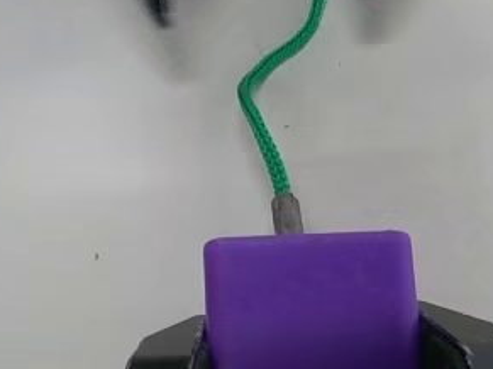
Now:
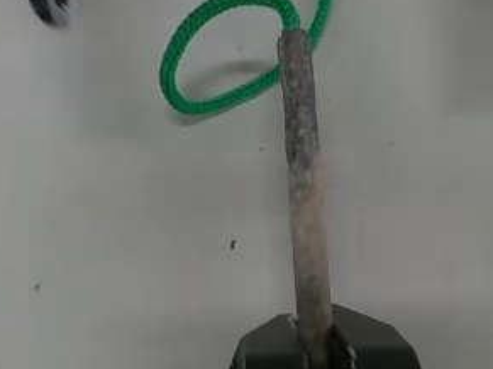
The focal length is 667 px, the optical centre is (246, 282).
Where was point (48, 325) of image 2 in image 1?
[108, 287]
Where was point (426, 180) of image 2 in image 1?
[436, 122]
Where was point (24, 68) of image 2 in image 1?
[61, 66]
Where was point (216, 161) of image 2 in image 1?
[244, 127]
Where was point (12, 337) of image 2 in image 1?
[76, 302]
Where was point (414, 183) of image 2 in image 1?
[426, 126]
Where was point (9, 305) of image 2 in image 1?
[70, 274]
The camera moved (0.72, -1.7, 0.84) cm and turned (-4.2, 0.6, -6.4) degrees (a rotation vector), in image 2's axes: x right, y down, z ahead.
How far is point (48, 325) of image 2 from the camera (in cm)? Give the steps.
In image 1: (108, 287)
Lens distortion: small
Corrected for the turn = (108, 287) rotated by (4.2, -0.6, 6.4) degrees = (103, 222)
Parallax in y = 222 − 325 = -103 px
Pixels from centre = 222 − 282 = -60 px
Depth = (focal length × move down − pixels from centre × move ahead) / parallax = (667 × (-1.7) − (-60) × 0.84) / (-103) = (-1133.9 − (-50.4)) / (-103) = -1083.5 / (-103) = 10.5 cm
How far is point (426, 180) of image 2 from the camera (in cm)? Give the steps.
In image 1: (436, 122)
Lens distortion: small
Corrected for the turn = (436, 122) rotated by (4.2, -0.6, 6.4) degrees = (452, 92)
Parallax in y = 92 − 180 = -88 px
Pixels from centre = 92 − 282 = -190 px
Depth = (focal length × move down − pixels from centre × move ahead) / parallax = (667 × (-1.7) − (-190) × 0.84) / (-88) = (-1133.9 − (-159.6)) / (-88) = -974.3 / (-88) = 11.1 cm
